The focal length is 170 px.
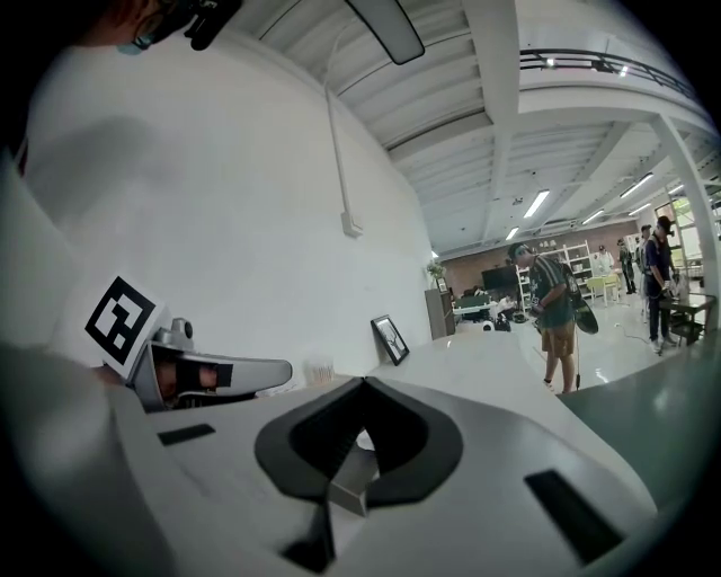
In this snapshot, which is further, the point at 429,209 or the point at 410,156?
the point at 429,209

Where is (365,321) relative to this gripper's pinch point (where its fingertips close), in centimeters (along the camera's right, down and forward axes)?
(1.8, 7.1, 53.8)

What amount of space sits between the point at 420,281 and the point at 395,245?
0.497 meters

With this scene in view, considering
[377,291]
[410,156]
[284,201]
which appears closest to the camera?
[284,201]

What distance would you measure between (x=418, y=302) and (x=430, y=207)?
2.481m

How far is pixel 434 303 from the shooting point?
143.0cm

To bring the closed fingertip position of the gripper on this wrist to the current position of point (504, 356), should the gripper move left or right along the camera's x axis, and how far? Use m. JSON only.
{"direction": "right", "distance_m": 0.507}

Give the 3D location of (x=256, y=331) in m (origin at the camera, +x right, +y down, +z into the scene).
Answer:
(-0.220, 0.088, 0.314)

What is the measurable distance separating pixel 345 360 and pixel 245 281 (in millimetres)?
366

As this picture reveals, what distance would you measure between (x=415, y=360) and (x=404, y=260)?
725mm

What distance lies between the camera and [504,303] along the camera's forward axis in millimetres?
4114

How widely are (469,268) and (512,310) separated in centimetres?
183.6

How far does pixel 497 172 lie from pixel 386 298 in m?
2.571

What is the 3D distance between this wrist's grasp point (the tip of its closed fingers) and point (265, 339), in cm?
30.2

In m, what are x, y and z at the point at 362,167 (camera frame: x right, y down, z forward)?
(-0.002, -0.733, 0.892)

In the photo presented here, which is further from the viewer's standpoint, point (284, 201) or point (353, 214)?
point (353, 214)

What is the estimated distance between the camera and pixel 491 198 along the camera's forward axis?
2.417m

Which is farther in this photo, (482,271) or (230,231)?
(482,271)

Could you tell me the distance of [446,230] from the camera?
4.050 m

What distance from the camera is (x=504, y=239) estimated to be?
4.325 metres

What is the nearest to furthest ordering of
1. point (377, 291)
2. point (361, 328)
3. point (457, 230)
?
point (361, 328) → point (377, 291) → point (457, 230)

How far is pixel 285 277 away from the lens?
1.299 feet

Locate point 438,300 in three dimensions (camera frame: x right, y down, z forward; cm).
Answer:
(66.4, 9.4, 140.9)

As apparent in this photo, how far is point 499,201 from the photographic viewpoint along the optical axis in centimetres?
244.2

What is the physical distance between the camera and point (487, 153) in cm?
152.2

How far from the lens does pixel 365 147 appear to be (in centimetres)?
102.2

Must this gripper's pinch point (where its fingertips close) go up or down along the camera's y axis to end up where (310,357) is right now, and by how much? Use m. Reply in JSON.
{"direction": "down", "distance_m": 0.124}
